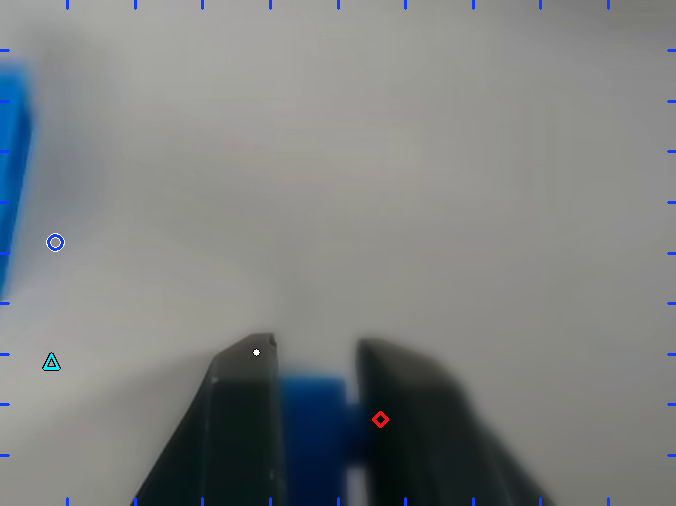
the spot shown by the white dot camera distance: 0.089 m
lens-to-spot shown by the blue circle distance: 0.108 m
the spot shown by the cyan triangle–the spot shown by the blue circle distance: 0.019 m
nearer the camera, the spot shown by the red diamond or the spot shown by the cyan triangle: the spot shown by the red diamond
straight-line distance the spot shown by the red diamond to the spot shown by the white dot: 0.019 m
